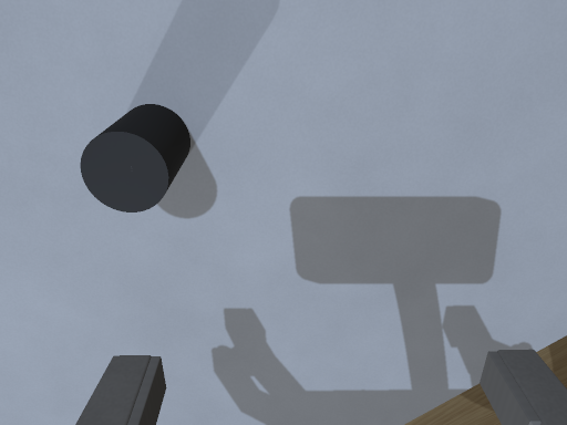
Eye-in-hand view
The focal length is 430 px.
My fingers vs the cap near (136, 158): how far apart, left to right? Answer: It comes to 5 cm to the left.
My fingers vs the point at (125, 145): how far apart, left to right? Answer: It comes to 5 cm to the left.
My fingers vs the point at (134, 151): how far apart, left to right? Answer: It comes to 5 cm to the left.
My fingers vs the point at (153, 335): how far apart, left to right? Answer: It comes to 6 cm to the left.
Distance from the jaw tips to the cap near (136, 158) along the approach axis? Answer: 3 cm or so.
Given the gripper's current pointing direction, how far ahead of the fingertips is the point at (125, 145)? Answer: The point at (125, 145): 3 cm.
